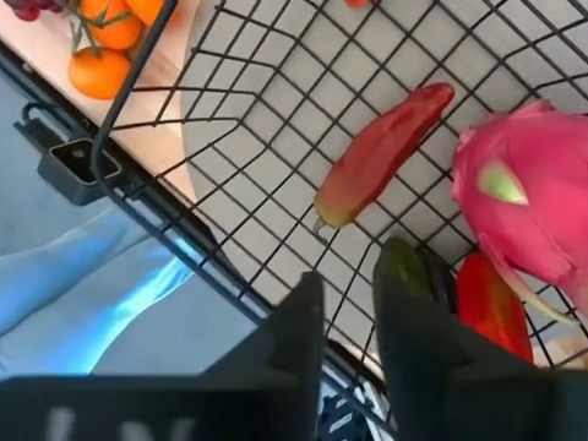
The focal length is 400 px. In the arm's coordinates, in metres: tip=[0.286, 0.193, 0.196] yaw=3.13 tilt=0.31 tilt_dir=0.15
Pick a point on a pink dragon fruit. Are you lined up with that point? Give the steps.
Pink dragon fruit: at (561, 197)
Spot straight below the gripper: (407, 147)
Gap right in the picture ≈ 0.076 m
Gap up in the picture ≈ 0.000 m
Picture right, in the arm's axes = (cos(yaw), sin(yaw)) = (cos(3.13), sin(3.13)) = (-1.000, 0.012)
Picture up, in the arm's axes = (-sin(yaw), cos(yaw)) = (-0.012, -1.000)
Move = gap right × picture right + gap up × picture up = 0.076 × (-1.000, 0.012) + 0.000 × (-0.012, -1.000) = (-0.076, 0.001) m
Goal = tip + move = (0.286, 0.193) + (-0.076, 0.001) = (0.210, 0.194) m
Length of the move = √((-0.076)² + 0.001²) = 0.076 m
Lined up (within 0.02 m)? 0.076 ≥ 0.02, so no
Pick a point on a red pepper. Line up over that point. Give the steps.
Red pepper: at (381, 147)
Spot straight below the gripper: (407, 147)
Gap right in the picture ≈ -0.017 m
Gap up in the picture ≈ 0.000 m
Picture right, in the arm's axes = (cos(yaw), sin(yaw)) = (cos(3.13), sin(3.13)) = (-1.000, 0.012)
Picture up, in the arm's axes = (-sin(yaw), cos(yaw)) = (-0.012, -1.000)
Move = gap right × picture right + gap up × picture up = -0.017 × (-1.000, 0.012) + 0.000 × (-0.012, -1.000) = (0.017, 0.000) m
Goal = tip + move = (0.286, 0.193) + (0.017, 0.000) = (0.303, 0.193) m
Length of the move = √(0.017² + 0.000²) = 0.017 m
Already lined up (within 0.02 m)? 0.017 < 0.02, so yes
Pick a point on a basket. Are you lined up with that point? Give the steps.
Basket: at (303, 65)
Spot straight below the gripper: (407, 147)
Gap right in the picture ≈ -0.082 m
Gap up in the picture ≈ 0.050 m
Picture right, in the arm's axes = (cos(yaw), sin(yaw)) = (cos(3.13), sin(3.13)) = (-1.000, 0.012)
Picture up, in the arm's axes = (-sin(yaw), cos(yaw)) = (-0.012, -1.000)
Move = gap right × picture right + gap up × picture up = -0.082 × (-1.000, 0.012) + 0.050 × (-0.012, -1.000) = (0.081, -0.051) m
Goal = tip + move = (0.286, 0.193) + (0.081, -0.051) = (0.367, 0.142) m
Length of the move = √(0.081² + (-0.051)²) = 0.096 m
Lined up (within 0.02 m)? 0.096 ≥ 0.02, so no
